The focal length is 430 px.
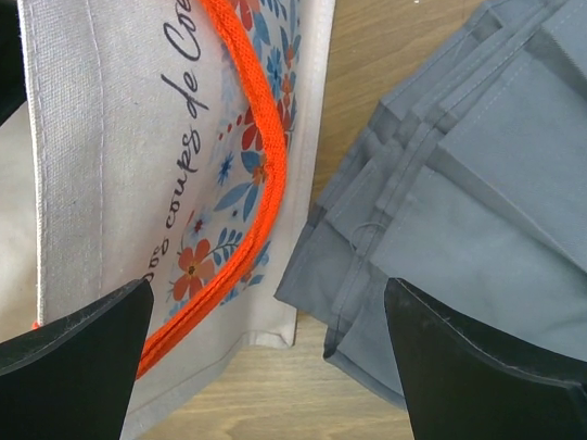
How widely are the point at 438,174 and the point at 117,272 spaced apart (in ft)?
0.651

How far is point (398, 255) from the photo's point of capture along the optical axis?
0.956ft

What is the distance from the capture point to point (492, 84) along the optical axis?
260 millimetres

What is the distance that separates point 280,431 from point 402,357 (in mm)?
292

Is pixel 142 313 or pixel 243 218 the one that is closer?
pixel 142 313

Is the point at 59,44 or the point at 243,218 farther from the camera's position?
the point at 243,218

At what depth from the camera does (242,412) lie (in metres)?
0.395

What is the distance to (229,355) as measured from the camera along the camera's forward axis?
1.066 ft

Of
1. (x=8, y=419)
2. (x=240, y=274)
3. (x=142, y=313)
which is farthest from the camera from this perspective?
(x=240, y=274)

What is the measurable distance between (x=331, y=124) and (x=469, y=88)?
0.120 metres

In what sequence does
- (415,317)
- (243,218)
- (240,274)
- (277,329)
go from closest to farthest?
(415,317), (240,274), (243,218), (277,329)

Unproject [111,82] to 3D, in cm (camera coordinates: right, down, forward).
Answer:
(-6.3, -4.8, 14.6)

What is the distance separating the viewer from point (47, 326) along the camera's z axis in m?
0.100

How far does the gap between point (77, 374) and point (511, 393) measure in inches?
3.51

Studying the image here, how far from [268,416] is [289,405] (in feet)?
0.083

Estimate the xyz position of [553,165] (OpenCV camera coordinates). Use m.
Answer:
(0.147, -0.031, 0.244)

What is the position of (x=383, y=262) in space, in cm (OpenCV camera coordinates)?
(6.2, 2.9, 29.6)

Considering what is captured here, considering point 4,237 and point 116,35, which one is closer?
point 116,35

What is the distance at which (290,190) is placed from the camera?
36.6 cm

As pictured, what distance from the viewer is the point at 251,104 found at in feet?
0.767

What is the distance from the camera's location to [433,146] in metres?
0.280

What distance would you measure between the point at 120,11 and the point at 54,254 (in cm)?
8.9

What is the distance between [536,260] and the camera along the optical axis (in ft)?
0.817
